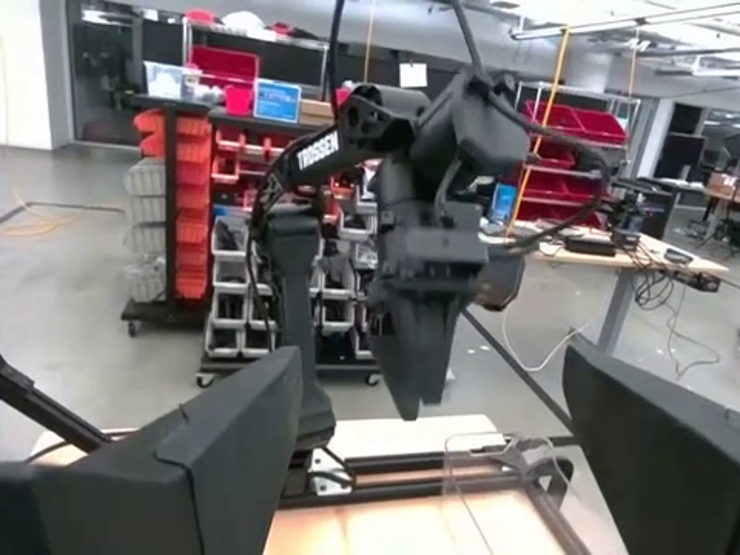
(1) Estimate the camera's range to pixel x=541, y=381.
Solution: 2.83 meters
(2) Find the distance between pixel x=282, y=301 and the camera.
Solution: 0.63 meters
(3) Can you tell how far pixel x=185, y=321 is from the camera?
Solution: 2.77 meters
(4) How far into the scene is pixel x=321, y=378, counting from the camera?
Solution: 2.50 meters
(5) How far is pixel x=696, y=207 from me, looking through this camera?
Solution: 5.44 meters
